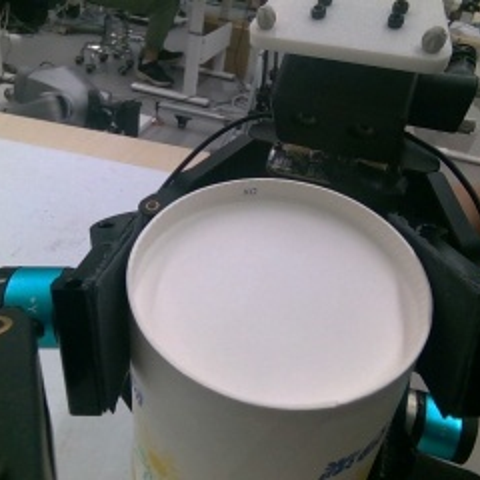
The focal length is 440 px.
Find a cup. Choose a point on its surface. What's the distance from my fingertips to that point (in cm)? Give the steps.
Where the fingertips would meet: pixel (261, 268), depth ~ 11.4 cm
Cup: pixel (281, 301), depth ~ 8.2 cm
Ahead = object depth - fingertip depth = 8.2 - 11.4 = -3.2 cm
Right of the fingertips ~ 0.1 cm
Down from the fingertips ~ 0.4 cm
Straight-line distance = sqrt(ahead**2 + right**2 + down**2) = sqrt((-3.2)**2 + 0.1**2 + 0.4**2) = 3.2 cm
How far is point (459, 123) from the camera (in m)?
0.14
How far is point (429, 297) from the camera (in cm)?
8.0
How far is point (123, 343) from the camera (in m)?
0.09
